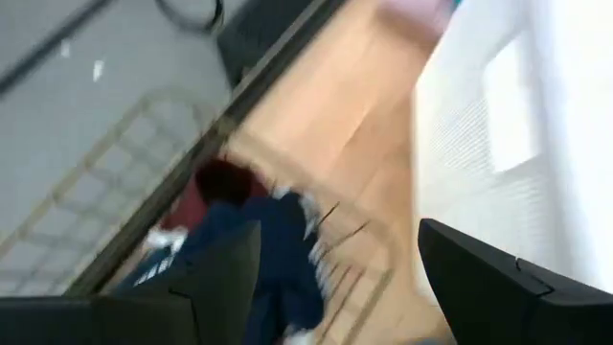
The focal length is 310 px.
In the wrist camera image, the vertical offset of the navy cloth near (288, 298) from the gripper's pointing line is 4 inches down.
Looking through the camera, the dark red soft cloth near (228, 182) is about 9 inches away.
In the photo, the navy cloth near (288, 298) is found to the left of the gripper.
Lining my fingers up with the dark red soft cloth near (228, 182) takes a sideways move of 3 inches to the left.
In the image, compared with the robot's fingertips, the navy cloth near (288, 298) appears lower.
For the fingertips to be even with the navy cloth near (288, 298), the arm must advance 3 inches.
